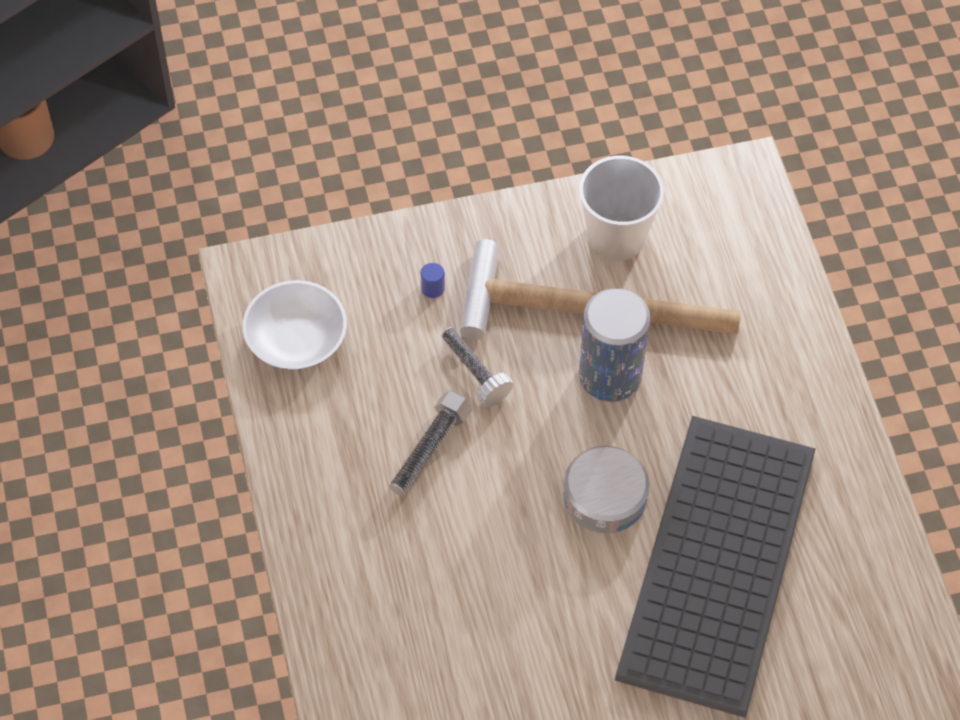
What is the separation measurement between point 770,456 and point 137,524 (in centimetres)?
127.7

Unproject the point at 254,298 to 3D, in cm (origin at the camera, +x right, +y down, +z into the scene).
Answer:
(-23.6, -6.4, 229.8)

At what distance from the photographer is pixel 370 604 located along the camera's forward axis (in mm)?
2150

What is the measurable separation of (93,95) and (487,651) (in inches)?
69.20

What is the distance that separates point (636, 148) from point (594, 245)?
48.81 inches

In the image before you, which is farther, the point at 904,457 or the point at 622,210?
the point at 904,457

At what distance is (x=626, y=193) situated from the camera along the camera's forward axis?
2.359 meters

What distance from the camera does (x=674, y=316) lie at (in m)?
2.297

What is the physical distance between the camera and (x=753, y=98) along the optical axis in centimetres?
361.8

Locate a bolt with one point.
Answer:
(446, 417)

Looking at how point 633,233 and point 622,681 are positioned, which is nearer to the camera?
point 622,681

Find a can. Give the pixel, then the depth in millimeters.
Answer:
(606,489), 2177 millimeters

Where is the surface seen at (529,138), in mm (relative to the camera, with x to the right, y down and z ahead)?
(81, -361, 3573)

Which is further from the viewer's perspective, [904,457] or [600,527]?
[904,457]

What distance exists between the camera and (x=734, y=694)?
208.6 cm

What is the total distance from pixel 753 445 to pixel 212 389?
4.254ft

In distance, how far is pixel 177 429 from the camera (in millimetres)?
3290

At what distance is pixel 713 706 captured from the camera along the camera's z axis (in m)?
2.089

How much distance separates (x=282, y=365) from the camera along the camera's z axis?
2.257m
